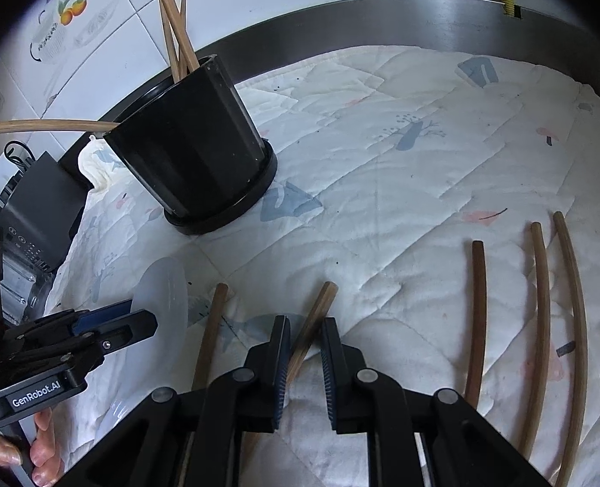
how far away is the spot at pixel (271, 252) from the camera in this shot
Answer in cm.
about 17 cm
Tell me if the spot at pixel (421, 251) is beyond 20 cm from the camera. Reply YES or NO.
NO
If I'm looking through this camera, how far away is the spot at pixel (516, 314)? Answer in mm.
about 94 mm
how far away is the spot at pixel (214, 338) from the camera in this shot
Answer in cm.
about 14 cm
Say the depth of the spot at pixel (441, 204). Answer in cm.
about 15 cm
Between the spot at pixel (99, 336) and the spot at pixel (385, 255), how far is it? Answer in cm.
about 18 cm
